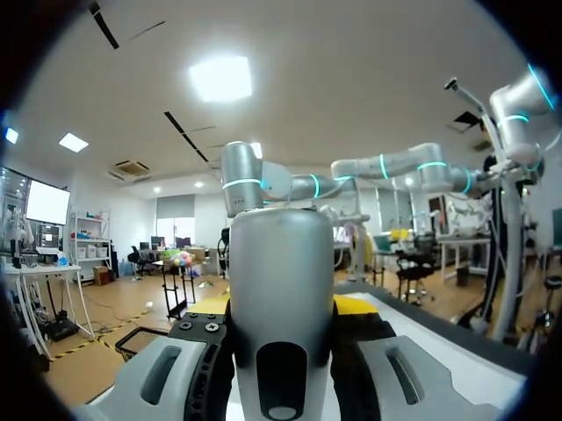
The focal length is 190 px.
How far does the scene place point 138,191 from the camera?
419.3 cm

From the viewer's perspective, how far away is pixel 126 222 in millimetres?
3852

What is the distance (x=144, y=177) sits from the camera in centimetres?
366.3

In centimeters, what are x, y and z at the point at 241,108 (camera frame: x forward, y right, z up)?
(207.0, -56.1, 140.9)

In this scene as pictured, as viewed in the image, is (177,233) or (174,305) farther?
(177,233)

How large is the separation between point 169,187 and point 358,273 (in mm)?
4965

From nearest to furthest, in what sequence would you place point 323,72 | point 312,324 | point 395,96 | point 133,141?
point 312,324, point 323,72, point 395,96, point 133,141

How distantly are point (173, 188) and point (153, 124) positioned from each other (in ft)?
9.569

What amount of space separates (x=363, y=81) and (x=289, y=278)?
2.358 metres

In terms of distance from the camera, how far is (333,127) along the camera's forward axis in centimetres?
263.8

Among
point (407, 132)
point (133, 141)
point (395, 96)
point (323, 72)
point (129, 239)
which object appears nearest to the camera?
point (323, 72)

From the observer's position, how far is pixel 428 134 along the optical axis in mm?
2467

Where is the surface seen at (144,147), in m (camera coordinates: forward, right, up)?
(2.413, -2.478, 1.220)

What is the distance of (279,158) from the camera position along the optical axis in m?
3.774

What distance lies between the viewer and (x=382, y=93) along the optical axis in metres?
1.720

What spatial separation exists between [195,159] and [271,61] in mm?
2641

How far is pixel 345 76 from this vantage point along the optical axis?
1.538 meters

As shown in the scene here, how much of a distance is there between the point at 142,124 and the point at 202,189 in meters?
3.127

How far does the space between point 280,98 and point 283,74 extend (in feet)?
1.401

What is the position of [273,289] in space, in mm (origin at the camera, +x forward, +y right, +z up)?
(70, -5, -29)

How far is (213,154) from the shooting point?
328.6 centimetres

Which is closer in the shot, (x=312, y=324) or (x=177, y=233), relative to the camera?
(x=312, y=324)

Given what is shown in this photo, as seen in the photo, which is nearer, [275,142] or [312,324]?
[312,324]
